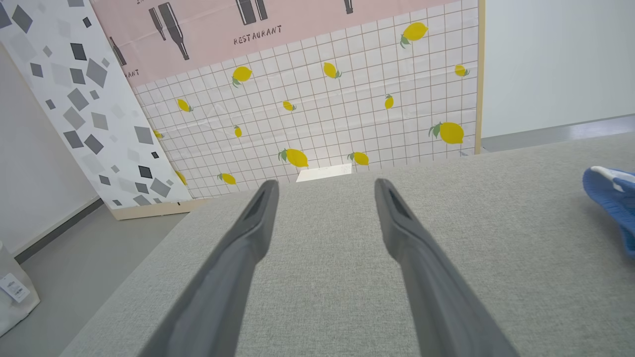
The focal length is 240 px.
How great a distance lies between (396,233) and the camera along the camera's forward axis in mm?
97

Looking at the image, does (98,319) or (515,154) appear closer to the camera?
(98,319)

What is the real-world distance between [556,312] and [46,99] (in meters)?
1.684

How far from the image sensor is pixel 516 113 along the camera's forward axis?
963 mm

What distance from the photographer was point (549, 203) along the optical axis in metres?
0.266

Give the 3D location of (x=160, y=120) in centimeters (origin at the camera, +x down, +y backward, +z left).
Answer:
(-20.9, -102.2, 64.5)

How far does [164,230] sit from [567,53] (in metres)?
1.836

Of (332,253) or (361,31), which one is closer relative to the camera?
(332,253)

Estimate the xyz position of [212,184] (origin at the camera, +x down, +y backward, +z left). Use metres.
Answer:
(0.066, -1.147, 0.480)

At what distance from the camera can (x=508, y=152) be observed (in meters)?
0.406

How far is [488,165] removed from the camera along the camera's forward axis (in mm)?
372

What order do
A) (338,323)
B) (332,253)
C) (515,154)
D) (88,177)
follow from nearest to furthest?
(338,323) < (332,253) < (515,154) < (88,177)

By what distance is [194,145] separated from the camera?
1058mm

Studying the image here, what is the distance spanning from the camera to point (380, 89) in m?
0.846

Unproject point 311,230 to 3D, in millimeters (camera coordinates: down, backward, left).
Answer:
(81, -328, 4)

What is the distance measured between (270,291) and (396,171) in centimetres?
28.1

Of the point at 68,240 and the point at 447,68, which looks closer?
the point at 447,68

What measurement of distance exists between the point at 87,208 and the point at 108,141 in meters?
0.830

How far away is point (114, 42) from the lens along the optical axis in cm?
88.6

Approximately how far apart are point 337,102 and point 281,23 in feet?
1.042

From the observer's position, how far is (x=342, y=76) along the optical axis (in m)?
0.844

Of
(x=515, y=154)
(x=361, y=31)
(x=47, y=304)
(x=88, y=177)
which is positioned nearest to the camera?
(x=515, y=154)

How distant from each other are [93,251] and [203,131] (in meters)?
0.848
